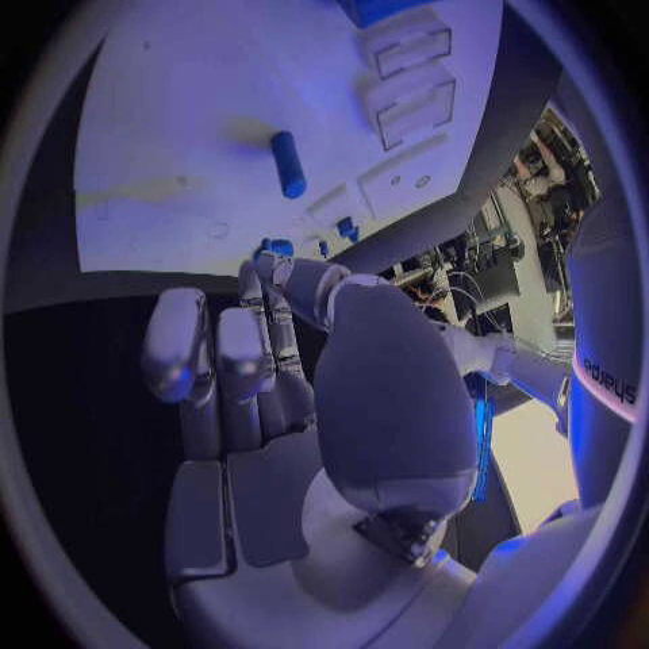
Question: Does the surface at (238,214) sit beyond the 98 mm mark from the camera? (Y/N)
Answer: Y

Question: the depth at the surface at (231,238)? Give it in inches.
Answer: The z-distance from the camera to the surface at (231,238) is 7.5 in.

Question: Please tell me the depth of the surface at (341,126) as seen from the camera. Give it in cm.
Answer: Measured from the camera, the surface at (341,126) is 11.0 cm away.

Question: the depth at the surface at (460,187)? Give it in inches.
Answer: Looking through the camera, the surface at (460,187) is about 9.3 in away.

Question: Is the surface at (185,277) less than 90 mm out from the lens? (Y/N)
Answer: N

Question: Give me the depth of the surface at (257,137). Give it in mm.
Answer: The distance from the camera to the surface at (257,137) is 94 mm.

